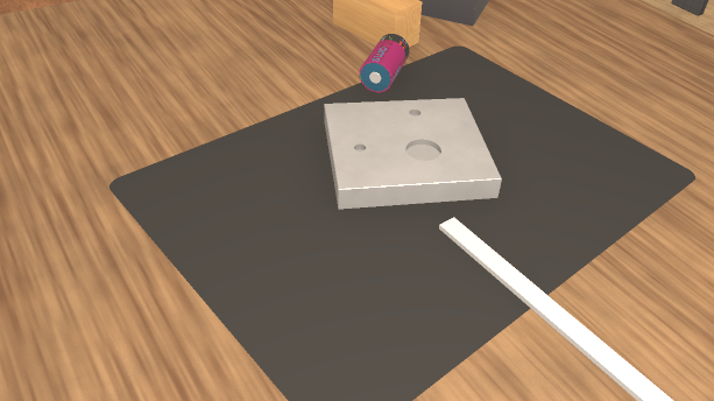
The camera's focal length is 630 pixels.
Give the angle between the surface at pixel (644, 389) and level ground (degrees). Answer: 0°.
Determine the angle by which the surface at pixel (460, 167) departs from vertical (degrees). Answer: 90°.
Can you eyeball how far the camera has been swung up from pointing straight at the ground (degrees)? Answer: 49°.
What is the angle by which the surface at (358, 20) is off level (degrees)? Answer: 90°.
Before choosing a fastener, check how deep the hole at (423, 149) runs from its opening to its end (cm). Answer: 0.5 centimeters.
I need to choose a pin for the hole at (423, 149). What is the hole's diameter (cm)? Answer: 2.9 centimeters.
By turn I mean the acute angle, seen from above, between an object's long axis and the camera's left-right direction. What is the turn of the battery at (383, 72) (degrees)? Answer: 71°.
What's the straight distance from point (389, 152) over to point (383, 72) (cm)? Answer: 11.9 centimeters.
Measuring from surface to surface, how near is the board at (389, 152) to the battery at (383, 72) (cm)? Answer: 4.0 centimeters.
